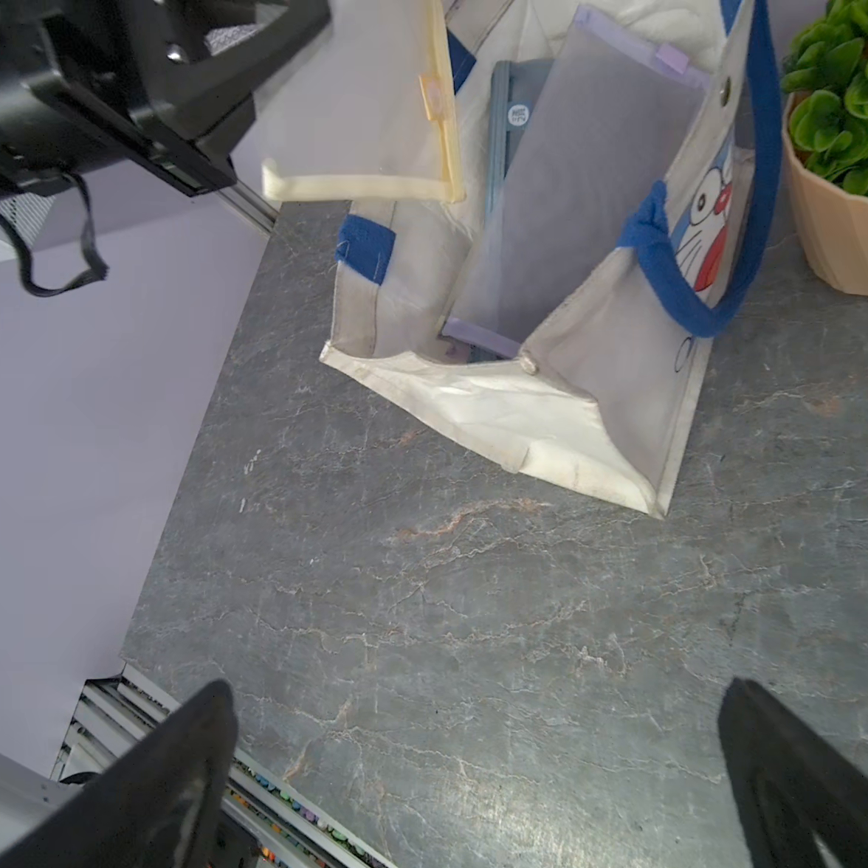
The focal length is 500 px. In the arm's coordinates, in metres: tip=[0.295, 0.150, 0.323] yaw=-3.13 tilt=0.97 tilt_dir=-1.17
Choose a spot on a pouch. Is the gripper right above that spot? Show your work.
Pouch: at (364, 115)
Where the gripper would land: (695, 676)
Gap right in the image ~ -0.064 m
Gap up in the image ~ 0.210 m
Image right, in the arm's axes = (cos(yaw), sin(yaw)) = (cos(-3.13), sin(-3.13)) = (-1.000, -0.012)
Image up, in the arm's axes = (-sin(yaw), cos(yaw)) = (0.012, -1.000)
Move = gap right * image right + gap up * image up = -0.064 * (-1.000, -0.012) + 0.210 * (0.012, -1.000) = (0.067, -0.209) m
Goal = tip + move = (0.295, 0.150) + (0.067, -0.209) = (0.362, -0.059) m
Length of the move = sqrt(0.067**2 + (-0.209)**2) = 0.219 m
Lined up (within 0.02 m)? 0.219 >= 0.02, so no
